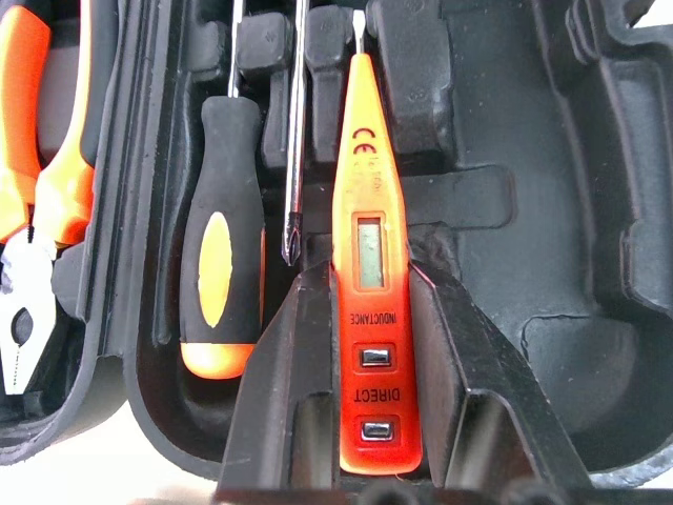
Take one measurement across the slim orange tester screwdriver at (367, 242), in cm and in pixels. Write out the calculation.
Real span ≈ 1.6 cm
Edges: (333, 244), (406, 241)
Span in the image = √((406 − 333)² + (244 − 241)²) = 73 px
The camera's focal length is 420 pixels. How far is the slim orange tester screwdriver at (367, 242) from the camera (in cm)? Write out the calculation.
Depth = focal length × real span / span in the image = 420 × 1.6 / 73 = 9.2 cm
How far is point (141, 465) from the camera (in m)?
0.132
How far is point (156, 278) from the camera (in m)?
0.118
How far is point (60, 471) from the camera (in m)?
0.138
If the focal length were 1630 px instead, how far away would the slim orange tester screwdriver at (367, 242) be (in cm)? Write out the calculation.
Depth = focal length × real span / span in the image = 1630 × 1.6 / 73 = 35.7 cm
